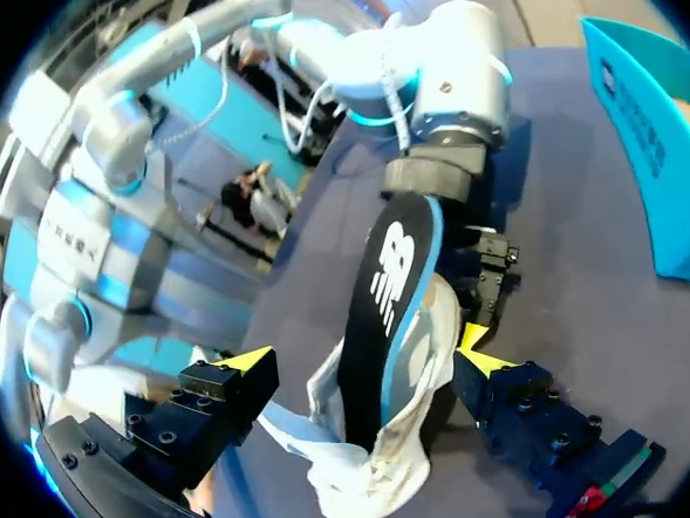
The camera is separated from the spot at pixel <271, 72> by 2005 millimetres.
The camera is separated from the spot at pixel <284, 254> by 513 millimetres.
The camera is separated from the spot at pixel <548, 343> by 155 millimetres.
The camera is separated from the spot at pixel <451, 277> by 253 millimetres.
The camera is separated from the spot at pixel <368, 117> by 287 millimetres.
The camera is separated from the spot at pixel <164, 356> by 1695 millimetres.
